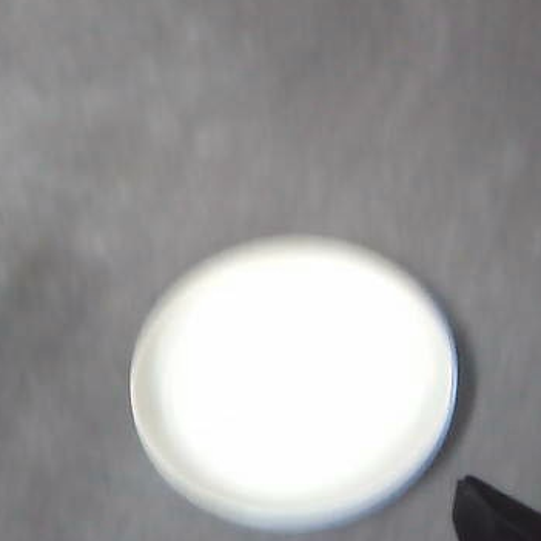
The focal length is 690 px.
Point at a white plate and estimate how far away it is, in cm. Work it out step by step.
Pixel: (295, 366)
Opposite edges: (131, 383), (455, 383)
Apparent size = 455 - 131 = 324 px
Real size ≈ 21.5 cm
Depth = focal length * real size / apparent size = 690 * 21.5 / 324 = 45.8 cm
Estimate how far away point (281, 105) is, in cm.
62.3
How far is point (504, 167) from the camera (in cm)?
52.4
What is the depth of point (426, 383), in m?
0.439
